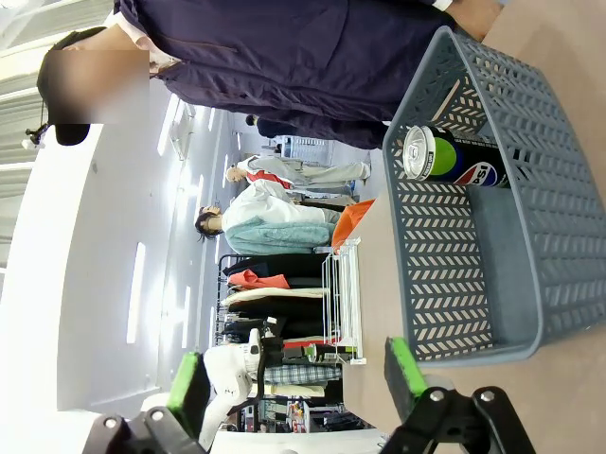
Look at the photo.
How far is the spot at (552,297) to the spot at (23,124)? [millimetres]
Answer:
3698
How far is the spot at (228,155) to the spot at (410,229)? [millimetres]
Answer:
5008
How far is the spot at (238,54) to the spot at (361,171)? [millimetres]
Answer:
2503
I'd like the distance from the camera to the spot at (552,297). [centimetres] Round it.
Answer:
19
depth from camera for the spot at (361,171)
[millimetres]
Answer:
2943
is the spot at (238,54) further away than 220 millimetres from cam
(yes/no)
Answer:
yes
